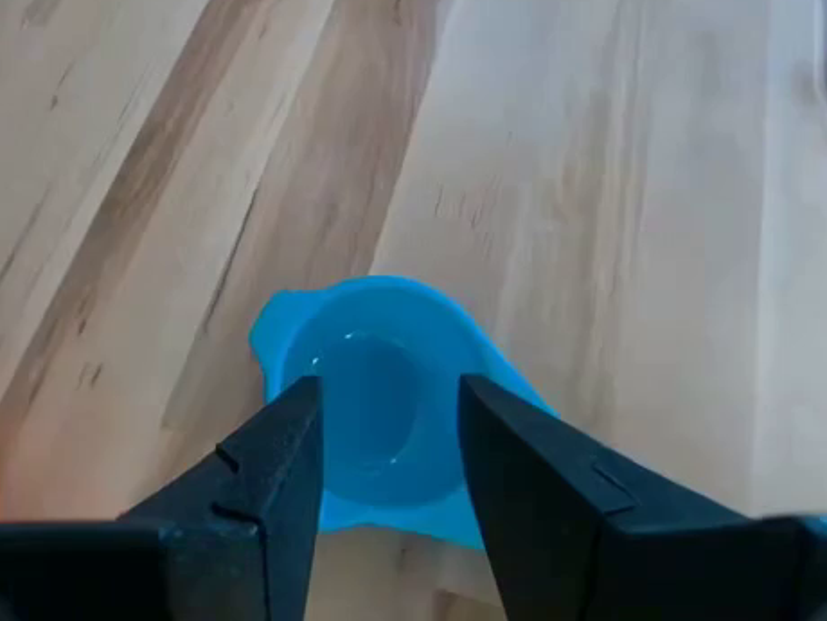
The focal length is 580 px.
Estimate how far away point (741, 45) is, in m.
0.247
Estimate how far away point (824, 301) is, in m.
0.208
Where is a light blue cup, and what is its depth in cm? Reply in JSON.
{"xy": [376, 359], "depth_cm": 17.1}
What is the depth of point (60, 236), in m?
0.181
